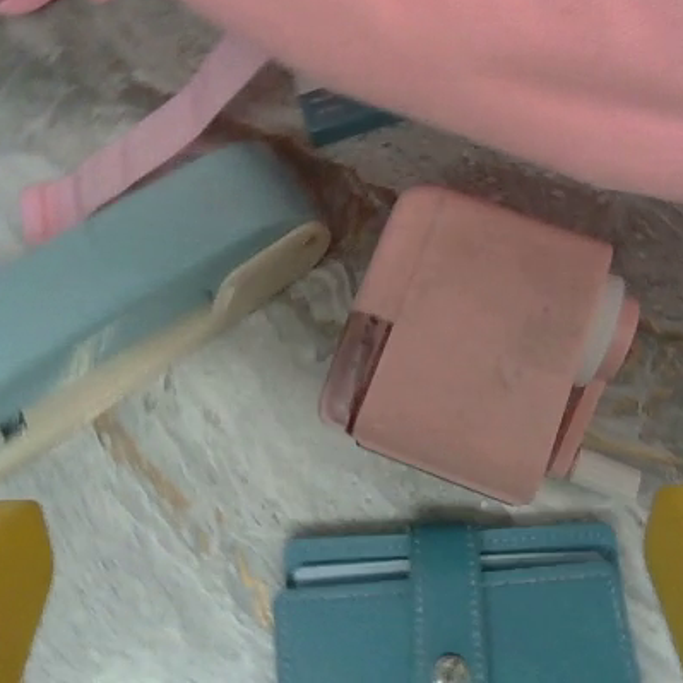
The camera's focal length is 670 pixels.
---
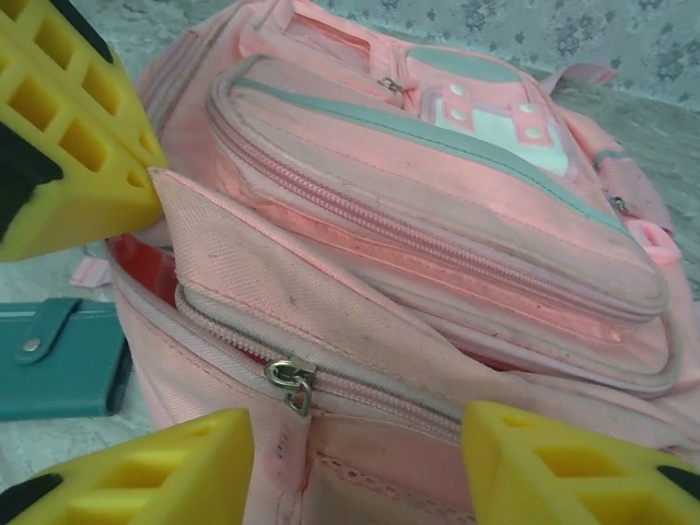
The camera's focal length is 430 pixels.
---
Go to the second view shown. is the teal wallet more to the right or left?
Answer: left
